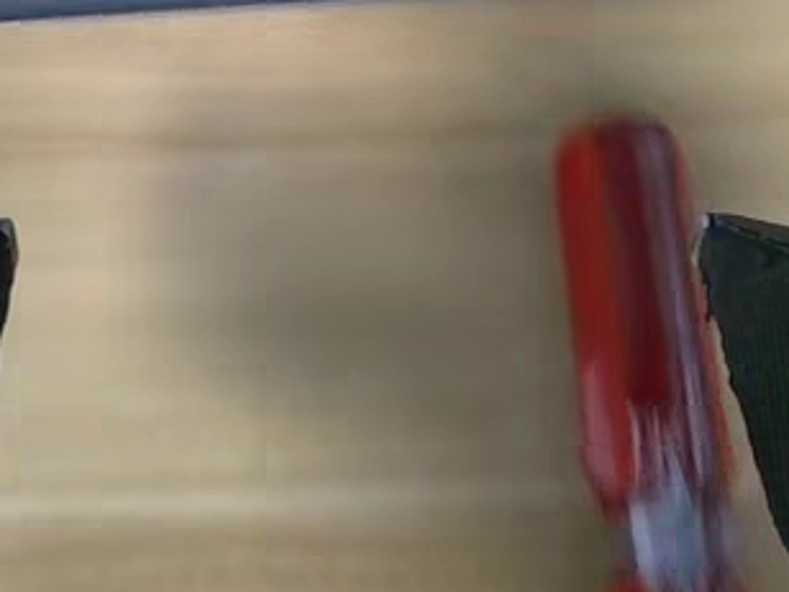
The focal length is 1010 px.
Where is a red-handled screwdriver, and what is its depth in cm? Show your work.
Pixel: (651, 401)
Endpoints: (584, 457), (726, 437)
Apparent size = sqrt((726 - 584)^2 + (457 - 437)^2) = 143 px
Physical size ≈ 2.2 cm
Depth = focal length * physical size / apparent size = 1010 * 2.2 / 143 = 15.5 cm
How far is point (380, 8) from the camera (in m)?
0.20
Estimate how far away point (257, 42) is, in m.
0.19
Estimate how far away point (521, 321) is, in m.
0.16
